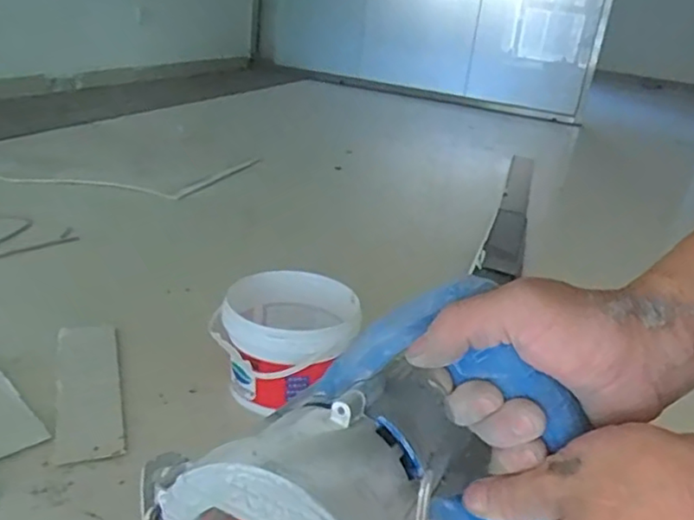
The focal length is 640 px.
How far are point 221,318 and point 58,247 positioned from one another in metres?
0.730

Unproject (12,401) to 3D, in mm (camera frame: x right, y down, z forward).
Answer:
(-557, 237, 1077)

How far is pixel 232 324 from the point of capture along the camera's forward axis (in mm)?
1024

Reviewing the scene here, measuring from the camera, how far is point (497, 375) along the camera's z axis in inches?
12.06

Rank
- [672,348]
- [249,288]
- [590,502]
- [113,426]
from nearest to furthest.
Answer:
[590,502] → [672,348] → [113,426] → [249,288]

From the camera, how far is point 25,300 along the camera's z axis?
1351mm

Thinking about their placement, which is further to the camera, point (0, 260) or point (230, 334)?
point (0, 260)

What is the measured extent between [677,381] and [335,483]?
0.552ft

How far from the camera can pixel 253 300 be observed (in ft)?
3.740

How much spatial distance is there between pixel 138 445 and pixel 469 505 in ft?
2.486

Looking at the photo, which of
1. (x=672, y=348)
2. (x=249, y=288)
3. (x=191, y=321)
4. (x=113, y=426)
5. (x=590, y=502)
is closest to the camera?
(x=590, y=502)

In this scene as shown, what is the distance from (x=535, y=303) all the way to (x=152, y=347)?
101.1cm

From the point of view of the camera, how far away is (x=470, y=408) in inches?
12.03

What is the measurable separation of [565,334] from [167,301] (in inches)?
47.89

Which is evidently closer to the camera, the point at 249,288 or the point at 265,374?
the point at 265,374

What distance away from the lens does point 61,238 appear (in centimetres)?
161.4

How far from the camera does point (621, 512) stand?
252 mm

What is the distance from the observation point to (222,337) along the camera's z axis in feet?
3.465

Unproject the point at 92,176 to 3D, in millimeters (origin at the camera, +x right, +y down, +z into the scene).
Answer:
(-816, -267, 2094)

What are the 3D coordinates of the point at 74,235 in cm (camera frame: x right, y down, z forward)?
(-68.8, -6.0, 164.8)

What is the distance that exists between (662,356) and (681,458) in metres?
0.054

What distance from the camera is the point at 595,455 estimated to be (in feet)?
0.880

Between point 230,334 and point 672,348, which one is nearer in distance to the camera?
point 672,348
